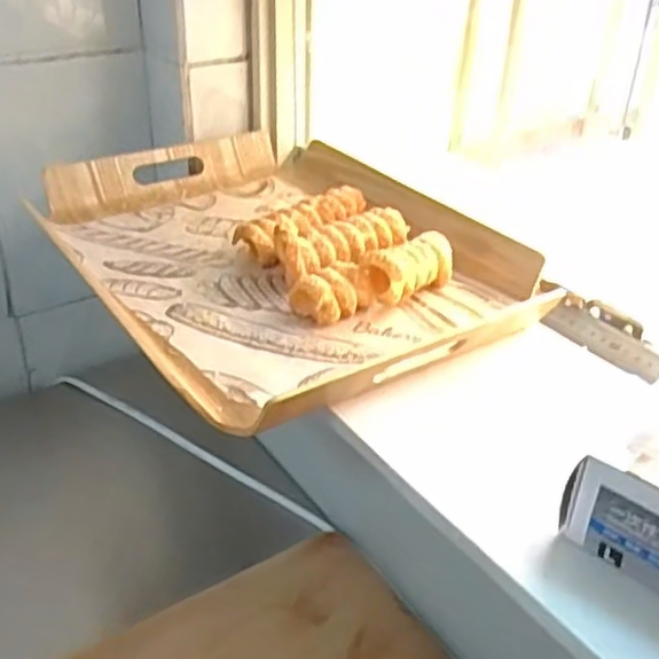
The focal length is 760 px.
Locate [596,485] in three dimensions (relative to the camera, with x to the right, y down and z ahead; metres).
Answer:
(0.135, 0.079, 0.388)

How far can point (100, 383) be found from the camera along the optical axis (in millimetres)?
1029

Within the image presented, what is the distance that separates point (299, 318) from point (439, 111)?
47.2 centimetres

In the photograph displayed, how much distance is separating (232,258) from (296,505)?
0.305 m

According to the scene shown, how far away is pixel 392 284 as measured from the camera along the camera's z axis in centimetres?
58.6

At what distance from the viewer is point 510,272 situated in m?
0.633

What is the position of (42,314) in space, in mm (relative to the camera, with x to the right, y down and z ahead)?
(-361, -19, 954)

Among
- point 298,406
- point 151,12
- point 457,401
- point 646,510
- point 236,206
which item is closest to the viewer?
point 646,510

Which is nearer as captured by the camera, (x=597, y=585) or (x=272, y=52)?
(x=597, y=585)

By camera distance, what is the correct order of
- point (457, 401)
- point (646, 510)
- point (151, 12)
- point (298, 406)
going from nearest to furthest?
point (646, 510)
point (298, 406)
point (457, 401)
point (151, 12)

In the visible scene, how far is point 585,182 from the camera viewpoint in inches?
36.40

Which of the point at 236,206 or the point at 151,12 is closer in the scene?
the point at 236,206

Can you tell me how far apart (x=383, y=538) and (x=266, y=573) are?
0.116 m

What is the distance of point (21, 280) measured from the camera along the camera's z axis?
918mm

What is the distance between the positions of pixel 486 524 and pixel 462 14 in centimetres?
66.1

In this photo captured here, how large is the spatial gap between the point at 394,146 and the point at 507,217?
0.590 feet

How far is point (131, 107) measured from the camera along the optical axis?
2.901ft

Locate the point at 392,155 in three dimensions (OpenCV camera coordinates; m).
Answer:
(0.078, -0.217, 0.944)

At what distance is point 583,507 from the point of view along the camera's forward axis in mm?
398

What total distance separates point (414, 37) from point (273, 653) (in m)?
0.676

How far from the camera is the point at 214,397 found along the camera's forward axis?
500 millimetres

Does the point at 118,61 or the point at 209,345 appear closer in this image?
the point at 209,345

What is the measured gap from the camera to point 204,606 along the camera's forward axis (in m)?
0.692
